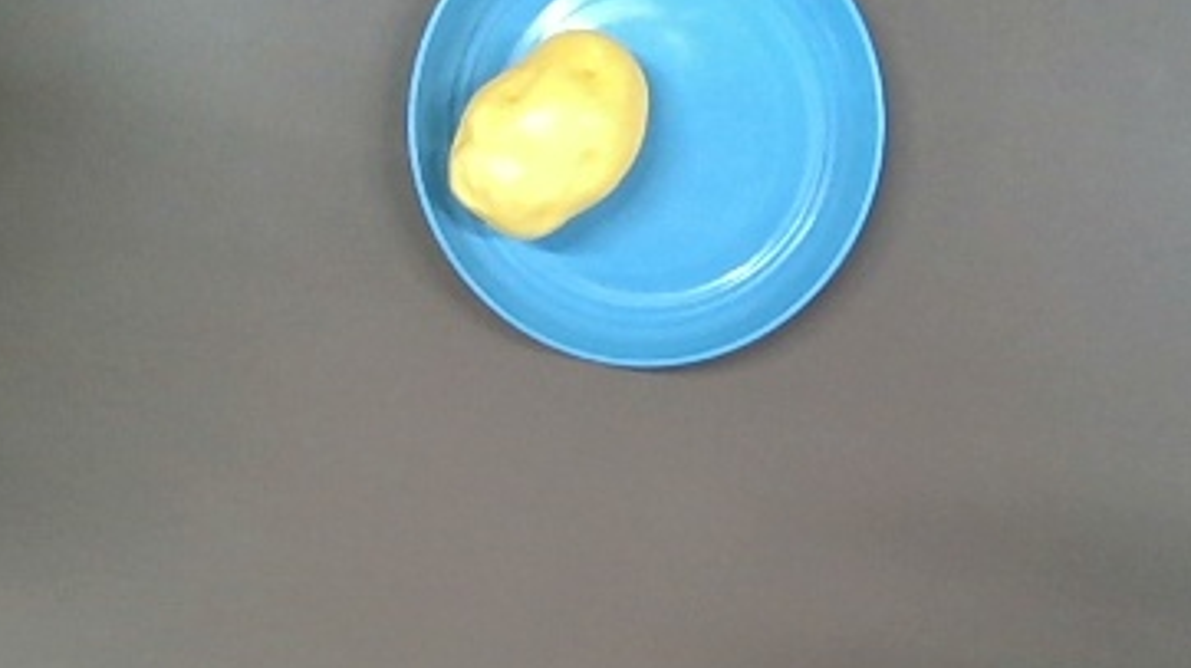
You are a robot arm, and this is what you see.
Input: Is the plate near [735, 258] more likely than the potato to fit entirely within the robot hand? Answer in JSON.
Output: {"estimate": "no"}
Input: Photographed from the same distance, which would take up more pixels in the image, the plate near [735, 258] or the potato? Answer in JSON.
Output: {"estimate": "the plate"}
